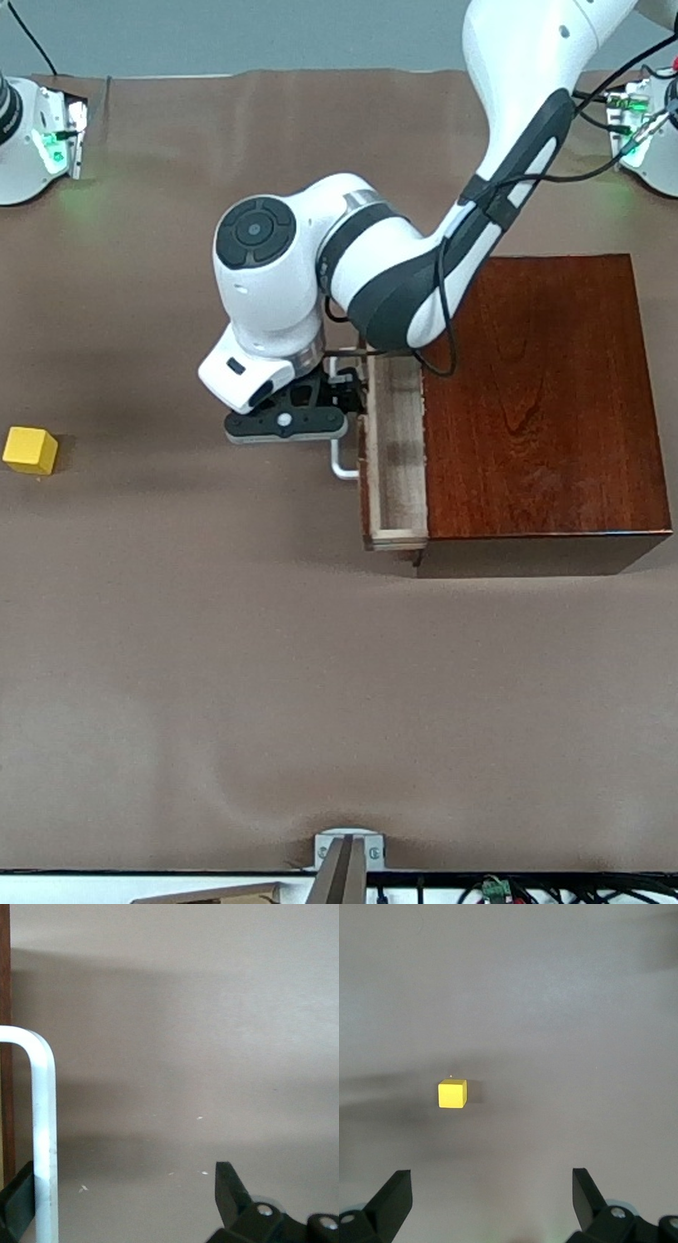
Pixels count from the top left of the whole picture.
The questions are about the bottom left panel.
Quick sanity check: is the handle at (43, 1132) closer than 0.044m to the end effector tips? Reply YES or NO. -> NO.
